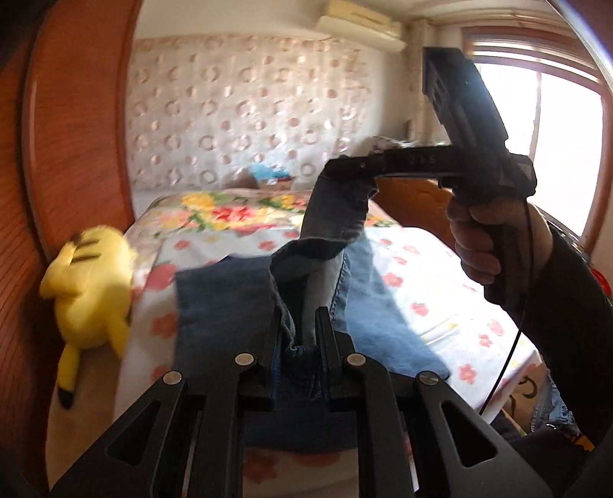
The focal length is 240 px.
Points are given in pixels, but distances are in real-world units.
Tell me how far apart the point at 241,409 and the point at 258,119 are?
82.44 inches

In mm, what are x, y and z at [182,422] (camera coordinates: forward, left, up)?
(52, 36, -49)

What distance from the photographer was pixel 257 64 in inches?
56.45

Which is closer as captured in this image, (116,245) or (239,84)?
(116,245)

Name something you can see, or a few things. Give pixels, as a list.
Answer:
- yellow plush toy (92, 276)
- bright window (563, 146)

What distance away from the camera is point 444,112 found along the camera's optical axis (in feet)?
0.320

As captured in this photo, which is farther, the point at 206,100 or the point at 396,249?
the point at 206,100

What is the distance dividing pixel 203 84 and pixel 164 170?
798 millimetres

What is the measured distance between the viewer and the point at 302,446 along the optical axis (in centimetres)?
16.3

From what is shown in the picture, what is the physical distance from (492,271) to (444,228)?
5.138 feet

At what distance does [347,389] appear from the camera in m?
0.068

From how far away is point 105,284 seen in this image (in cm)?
39.5

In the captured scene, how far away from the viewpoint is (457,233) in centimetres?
14.2

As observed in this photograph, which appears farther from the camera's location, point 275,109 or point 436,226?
point 275,109

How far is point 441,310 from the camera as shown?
0.325 m

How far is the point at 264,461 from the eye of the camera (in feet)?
0.496

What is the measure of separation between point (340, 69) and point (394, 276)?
2109 mm

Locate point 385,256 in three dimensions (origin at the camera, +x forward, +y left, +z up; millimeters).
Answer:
(440, -165, 5)
